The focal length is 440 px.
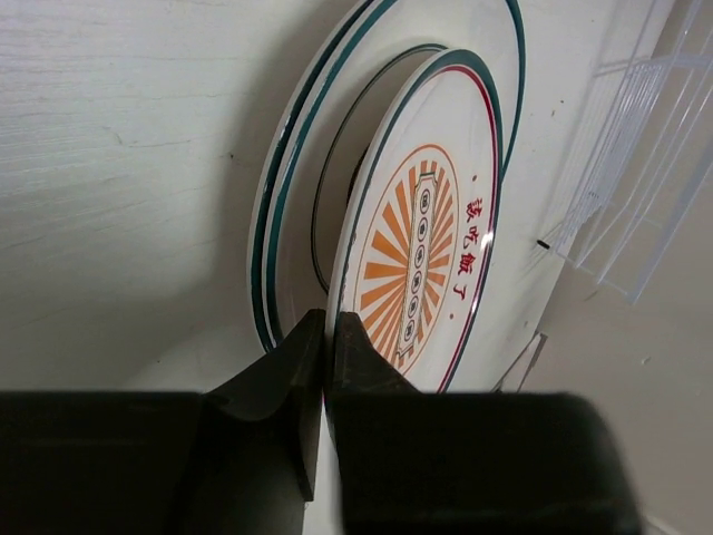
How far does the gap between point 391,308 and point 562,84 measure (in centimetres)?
27.3

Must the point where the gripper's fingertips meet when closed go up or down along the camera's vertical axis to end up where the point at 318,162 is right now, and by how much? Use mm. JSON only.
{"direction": "up", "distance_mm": 56}

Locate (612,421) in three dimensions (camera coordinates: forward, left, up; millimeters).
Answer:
(904, -552, -313)

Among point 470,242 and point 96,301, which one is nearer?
point 96,301

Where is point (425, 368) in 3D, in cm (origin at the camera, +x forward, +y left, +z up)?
(25.1, -4.4, -5.5)

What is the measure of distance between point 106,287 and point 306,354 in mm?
59

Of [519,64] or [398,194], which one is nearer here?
[398,194]

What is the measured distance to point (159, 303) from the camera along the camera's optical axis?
0.435 feet

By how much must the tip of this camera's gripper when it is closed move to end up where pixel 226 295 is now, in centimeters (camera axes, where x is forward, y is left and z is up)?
(0.4, 3.7, 0.8)

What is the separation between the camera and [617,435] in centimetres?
90.5

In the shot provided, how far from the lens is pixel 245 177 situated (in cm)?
13.8

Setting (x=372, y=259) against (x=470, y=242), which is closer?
(x=372, y=259)

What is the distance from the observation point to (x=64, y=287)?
108mm

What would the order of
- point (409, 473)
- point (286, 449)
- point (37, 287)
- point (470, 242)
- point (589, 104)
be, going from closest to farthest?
point (409, 473) → point (286, 449) → point (37, 287) → point (470, 242) → point (589, 104)

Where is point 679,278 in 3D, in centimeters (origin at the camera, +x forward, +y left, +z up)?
(73.3, -56.1, -1.1)

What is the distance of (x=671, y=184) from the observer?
68.9cm

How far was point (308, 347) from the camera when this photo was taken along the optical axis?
10.8cm

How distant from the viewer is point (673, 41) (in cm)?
62.5

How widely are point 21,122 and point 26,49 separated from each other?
0.045 ft

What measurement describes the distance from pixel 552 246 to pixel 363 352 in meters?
0.58

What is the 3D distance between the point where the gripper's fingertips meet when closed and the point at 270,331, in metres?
0.02

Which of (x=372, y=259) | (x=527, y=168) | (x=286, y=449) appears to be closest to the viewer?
(x=286, y=449)

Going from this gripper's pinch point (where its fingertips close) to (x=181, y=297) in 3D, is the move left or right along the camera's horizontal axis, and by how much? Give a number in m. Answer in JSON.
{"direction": "left", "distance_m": 0.047}

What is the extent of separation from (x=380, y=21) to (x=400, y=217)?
7.3 centimetres

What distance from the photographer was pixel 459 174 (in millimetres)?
218

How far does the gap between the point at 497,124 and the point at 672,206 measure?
0.64 meters

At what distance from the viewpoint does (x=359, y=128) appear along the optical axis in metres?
0.17
